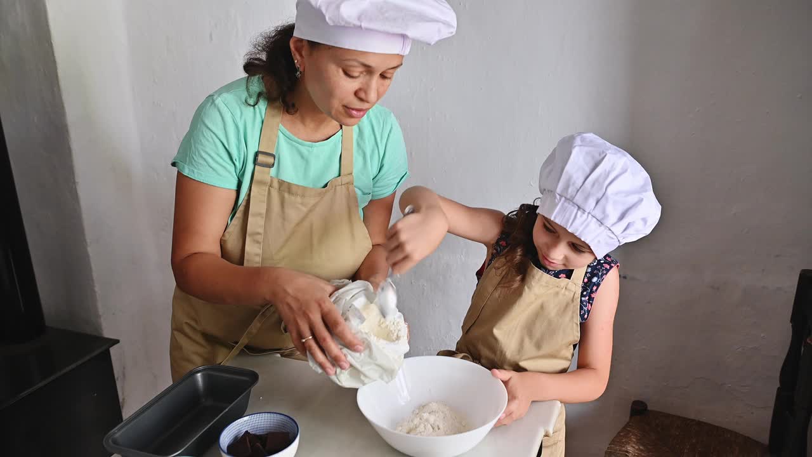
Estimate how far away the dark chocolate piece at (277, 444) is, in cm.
97.3
